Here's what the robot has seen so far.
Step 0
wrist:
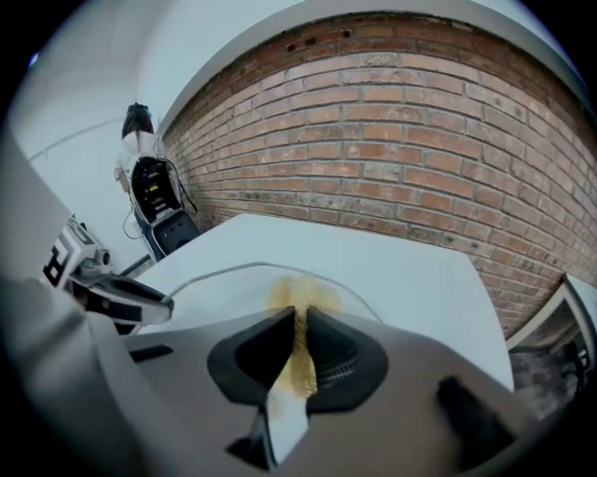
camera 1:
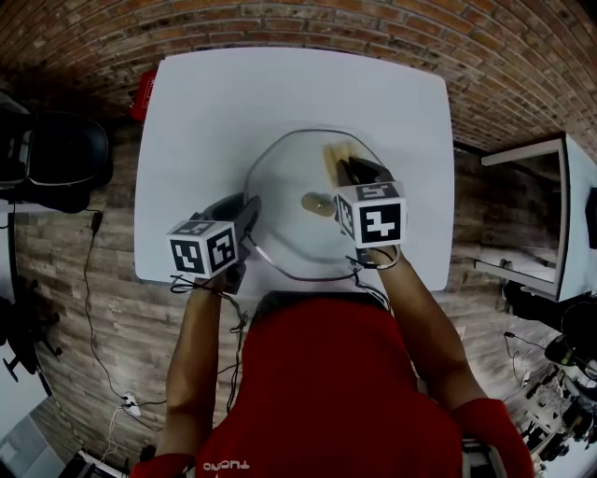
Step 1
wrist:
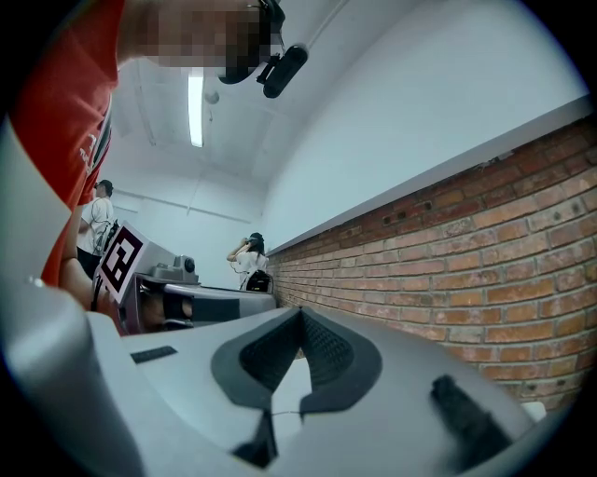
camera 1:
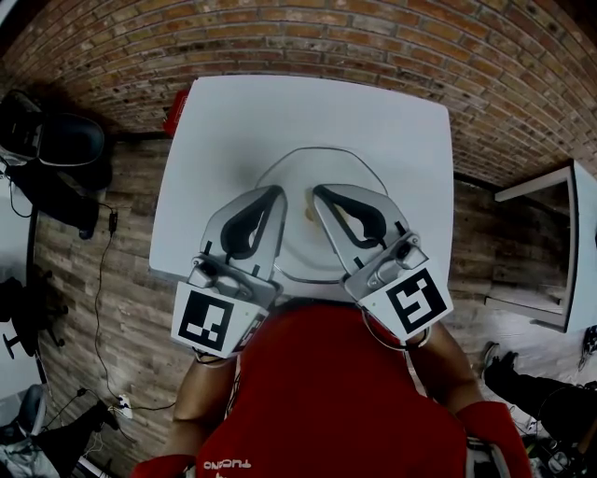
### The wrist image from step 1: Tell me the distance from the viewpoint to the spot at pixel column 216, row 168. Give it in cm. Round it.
Relative to the camera, the spot at pixel column 216, row 168 sits at a depth of 268 centimeters.

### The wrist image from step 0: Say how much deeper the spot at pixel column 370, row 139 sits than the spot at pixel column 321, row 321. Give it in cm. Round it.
The distance from the camera to the spot at pixel column 370, row 139 minus the distance to the spot at pixel column 321, row 321 comes out to 26 centimeters.

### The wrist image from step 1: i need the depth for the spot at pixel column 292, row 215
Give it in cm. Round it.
Seen from the camera, the spot at pixel column 292, row 215 lies at a depth of 136 centimeters.

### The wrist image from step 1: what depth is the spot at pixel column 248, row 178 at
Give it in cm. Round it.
The depth of the spot at pixel column 248, row 178 is 299 centimeters.

